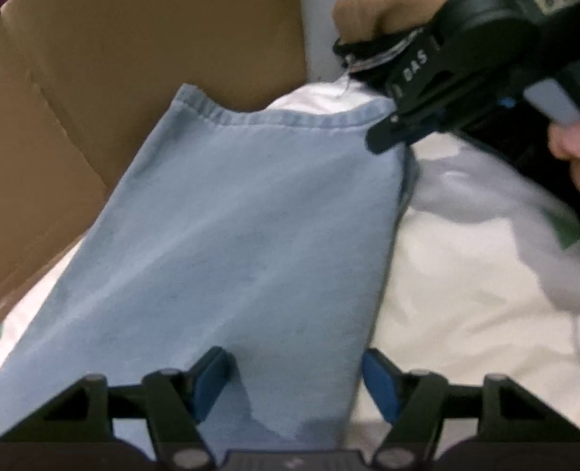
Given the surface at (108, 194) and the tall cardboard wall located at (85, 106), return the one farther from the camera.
the surface at (108, 194)
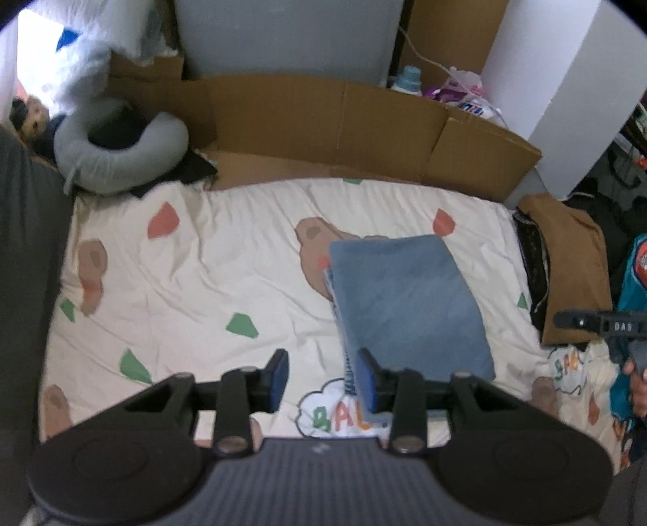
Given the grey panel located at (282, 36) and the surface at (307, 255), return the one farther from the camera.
the surface at (307, 255)
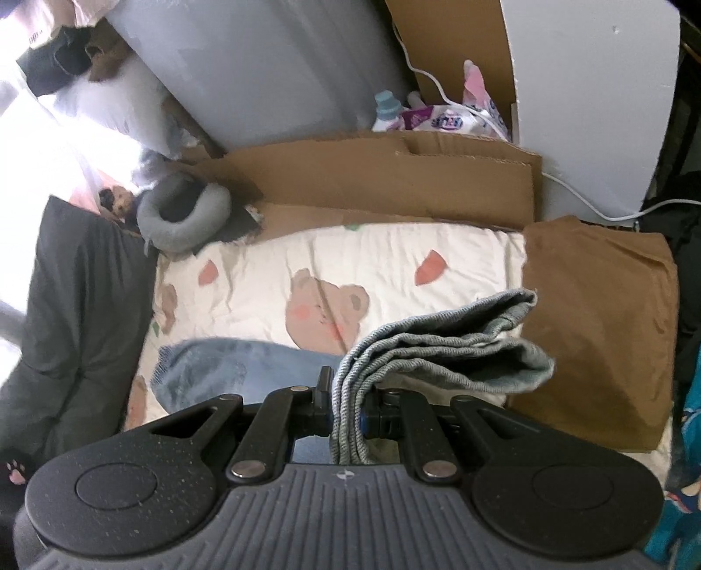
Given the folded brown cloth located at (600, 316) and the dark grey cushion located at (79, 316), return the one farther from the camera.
the dark grey cushion
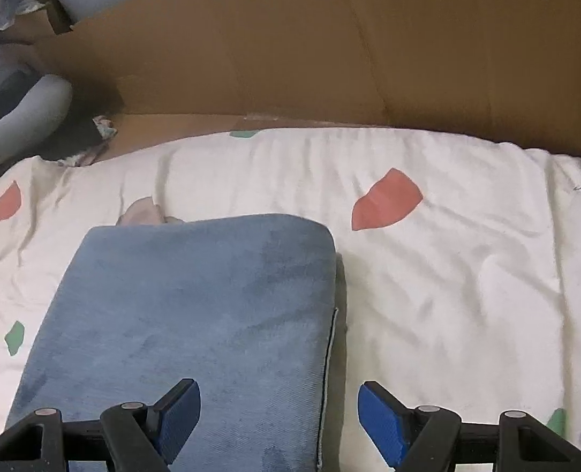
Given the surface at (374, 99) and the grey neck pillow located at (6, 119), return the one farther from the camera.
the grey neck pillow located at (6, 119)
